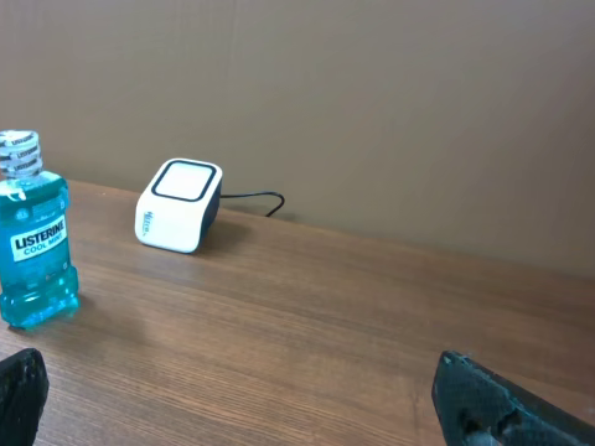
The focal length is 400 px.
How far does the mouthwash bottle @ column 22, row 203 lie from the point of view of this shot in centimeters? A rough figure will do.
32 centimetres, roughly.
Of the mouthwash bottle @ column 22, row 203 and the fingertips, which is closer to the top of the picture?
The mouthwash bottle @ column 22, row 203 is nearer the top of the picture than the fingertips.
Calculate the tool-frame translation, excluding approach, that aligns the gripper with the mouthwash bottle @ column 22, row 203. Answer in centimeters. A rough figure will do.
Move 18 centimetres to the left and 5 centimetres down.
